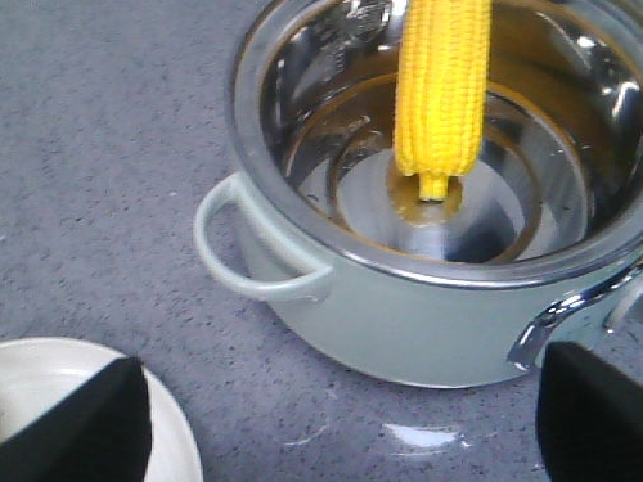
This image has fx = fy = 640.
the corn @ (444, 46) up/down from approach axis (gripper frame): Up by 3.7 cm
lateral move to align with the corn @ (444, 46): Right by 6.1 cm
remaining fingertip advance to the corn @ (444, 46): 26.9 cm
